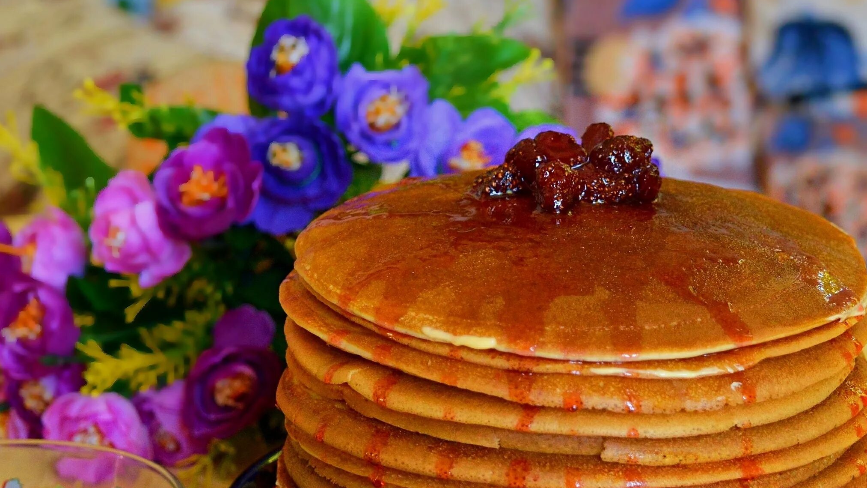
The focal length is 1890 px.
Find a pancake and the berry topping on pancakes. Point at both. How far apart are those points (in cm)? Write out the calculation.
Pancake: pixel (528, 465), depth ≈ 44.6 cm
Berry topping on pancakes: pixel (576, 170), depth ≈ 51.1 cm
Gap in the image plane ≈ 7.4 cm
Depth gap = 51.1 − 44.6 = 6.5 cm
Distance = √(gap in the image plane² + depth gap²) = √(7.4² + 6.5²) = 9.8 cm
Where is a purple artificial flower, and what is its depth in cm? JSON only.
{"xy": [291, 167], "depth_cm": 60.5}
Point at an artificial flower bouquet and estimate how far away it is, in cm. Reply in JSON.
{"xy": [216, 223], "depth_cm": 59.0}
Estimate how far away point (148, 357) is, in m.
0.603
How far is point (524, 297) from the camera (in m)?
0.450
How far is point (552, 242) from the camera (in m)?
0.477
